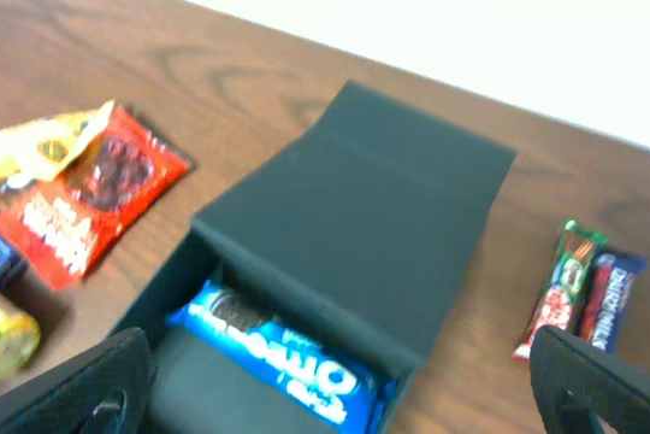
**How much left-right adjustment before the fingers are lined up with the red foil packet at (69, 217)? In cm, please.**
Left 25.5cm

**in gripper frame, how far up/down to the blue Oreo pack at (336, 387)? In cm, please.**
Down 16.3cm

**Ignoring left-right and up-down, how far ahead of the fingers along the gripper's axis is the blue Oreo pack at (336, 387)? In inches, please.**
Roughly 5.4in

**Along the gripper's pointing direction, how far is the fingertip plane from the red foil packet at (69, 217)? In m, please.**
Roughly 0.262m

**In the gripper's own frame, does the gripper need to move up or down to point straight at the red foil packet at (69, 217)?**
Down

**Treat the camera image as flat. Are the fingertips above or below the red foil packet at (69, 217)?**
Below

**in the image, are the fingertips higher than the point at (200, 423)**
Yes

